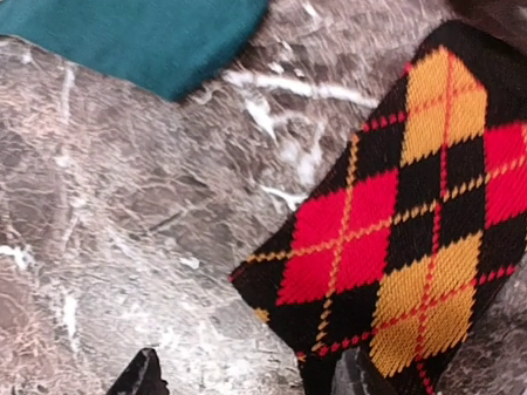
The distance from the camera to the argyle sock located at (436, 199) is 5in.
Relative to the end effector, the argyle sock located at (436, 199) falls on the right.
